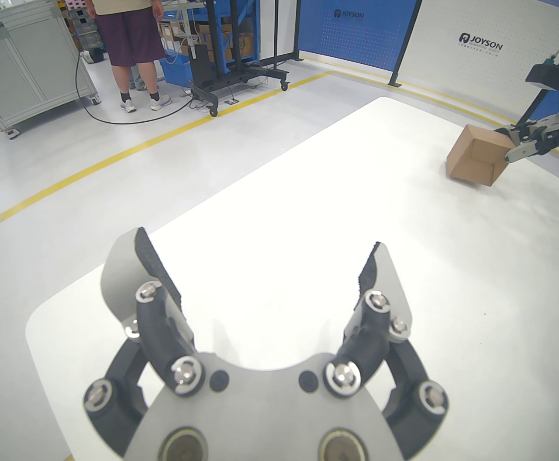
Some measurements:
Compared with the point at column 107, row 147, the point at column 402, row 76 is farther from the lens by 0.8 metres.
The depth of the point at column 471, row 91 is 2.1 metres.
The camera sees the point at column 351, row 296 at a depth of 0.3 metres.
